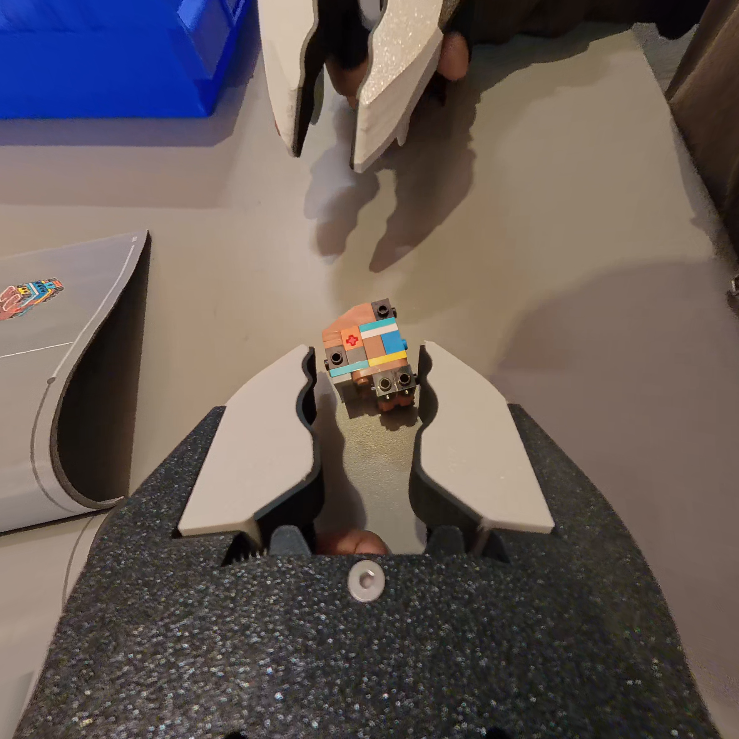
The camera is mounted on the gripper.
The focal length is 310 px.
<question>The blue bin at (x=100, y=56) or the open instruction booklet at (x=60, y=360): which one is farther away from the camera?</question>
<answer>The blue bin.</answer>
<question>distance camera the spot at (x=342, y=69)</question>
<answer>16.7 centimetres.</answer>
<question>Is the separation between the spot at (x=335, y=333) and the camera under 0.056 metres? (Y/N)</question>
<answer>N.</answer>
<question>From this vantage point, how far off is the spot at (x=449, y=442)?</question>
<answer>7.9 centimetres.</answer>
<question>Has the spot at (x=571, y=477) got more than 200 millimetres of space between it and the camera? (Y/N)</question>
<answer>N.</answer>
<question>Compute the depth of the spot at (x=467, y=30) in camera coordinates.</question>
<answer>13.8 centimetres.</answer>
